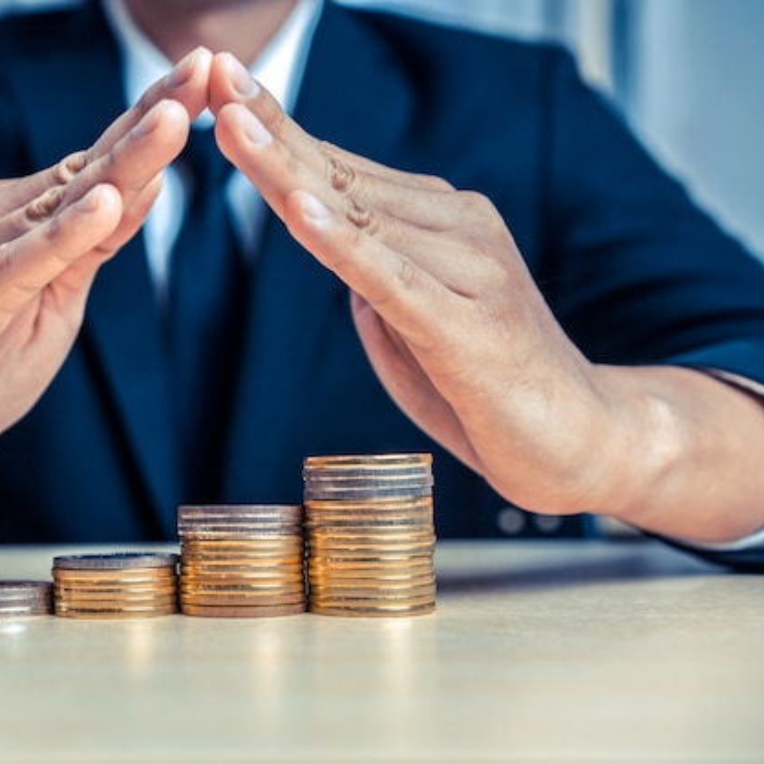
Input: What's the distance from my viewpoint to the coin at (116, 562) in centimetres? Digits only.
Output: 40.2
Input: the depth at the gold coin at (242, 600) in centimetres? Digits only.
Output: 39.8
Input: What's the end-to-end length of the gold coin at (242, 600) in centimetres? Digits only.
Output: 2.5
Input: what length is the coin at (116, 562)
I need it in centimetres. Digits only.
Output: 2.5
